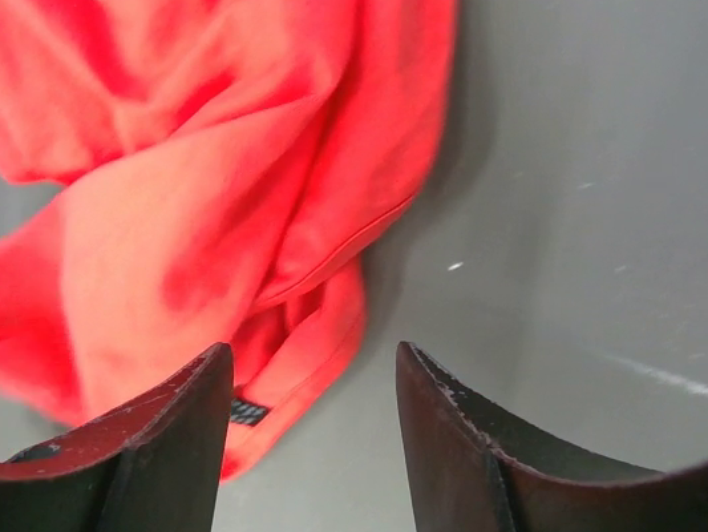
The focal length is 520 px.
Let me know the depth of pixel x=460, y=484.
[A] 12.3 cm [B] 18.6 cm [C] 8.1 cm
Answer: C
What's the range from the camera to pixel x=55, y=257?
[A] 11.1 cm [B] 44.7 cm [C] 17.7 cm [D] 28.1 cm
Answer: C
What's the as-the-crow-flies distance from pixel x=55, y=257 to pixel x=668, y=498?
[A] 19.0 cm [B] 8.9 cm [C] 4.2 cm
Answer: A
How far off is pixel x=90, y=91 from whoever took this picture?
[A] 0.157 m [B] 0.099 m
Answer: A
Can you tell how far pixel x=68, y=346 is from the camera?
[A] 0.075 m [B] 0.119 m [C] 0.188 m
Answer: C
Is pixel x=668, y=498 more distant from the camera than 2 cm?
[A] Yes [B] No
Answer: A
